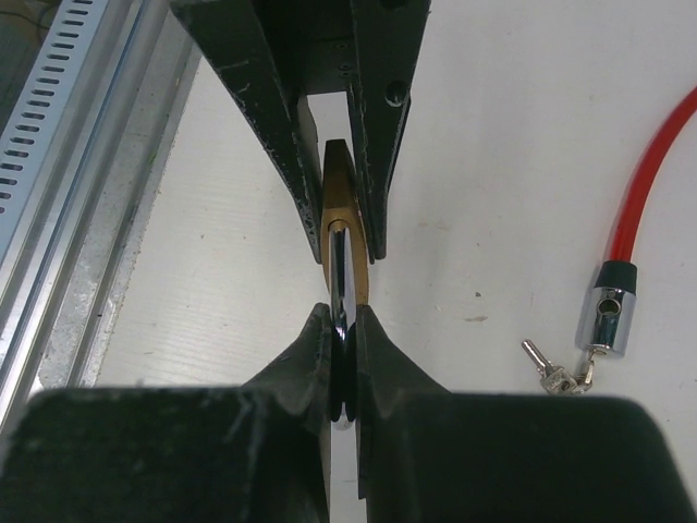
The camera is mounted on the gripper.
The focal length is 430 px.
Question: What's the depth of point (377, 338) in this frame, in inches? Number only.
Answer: 4.3

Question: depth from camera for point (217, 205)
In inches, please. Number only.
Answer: 11.7

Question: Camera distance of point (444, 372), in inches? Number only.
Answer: 10.6

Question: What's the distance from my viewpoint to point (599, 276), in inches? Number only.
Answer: 10.8

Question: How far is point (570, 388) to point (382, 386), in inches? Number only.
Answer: 9.2

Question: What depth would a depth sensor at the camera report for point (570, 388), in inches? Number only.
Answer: 10.4

